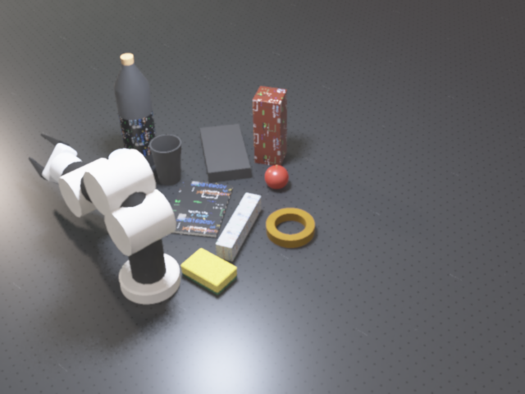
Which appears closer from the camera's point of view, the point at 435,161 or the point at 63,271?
the point at 63,271

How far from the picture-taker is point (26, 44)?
246.5cm

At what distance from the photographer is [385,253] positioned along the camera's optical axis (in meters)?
1.632

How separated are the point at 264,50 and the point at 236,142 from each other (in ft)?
1.940

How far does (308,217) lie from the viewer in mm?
1698

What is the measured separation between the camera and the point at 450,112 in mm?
2080

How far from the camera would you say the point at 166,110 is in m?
2.121

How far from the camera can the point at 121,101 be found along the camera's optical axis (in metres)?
1.772

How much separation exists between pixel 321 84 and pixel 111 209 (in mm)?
1013

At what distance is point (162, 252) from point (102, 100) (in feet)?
2.718

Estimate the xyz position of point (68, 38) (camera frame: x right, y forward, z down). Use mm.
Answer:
(-682, 2498, -558)

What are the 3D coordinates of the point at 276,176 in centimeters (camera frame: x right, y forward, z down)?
(3.4, 178.4, -5.3)

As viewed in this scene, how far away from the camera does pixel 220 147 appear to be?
6.264 ft

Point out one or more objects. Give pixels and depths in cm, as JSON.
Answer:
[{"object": "book", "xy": [201, 208], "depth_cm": 175.3}]

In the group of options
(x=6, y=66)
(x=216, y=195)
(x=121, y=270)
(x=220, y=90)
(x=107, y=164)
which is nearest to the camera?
(x=107, y=164)

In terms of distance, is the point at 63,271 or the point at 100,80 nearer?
the point at 63,271

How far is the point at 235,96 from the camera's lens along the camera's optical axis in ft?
7.133

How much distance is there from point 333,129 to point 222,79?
440 millimetres
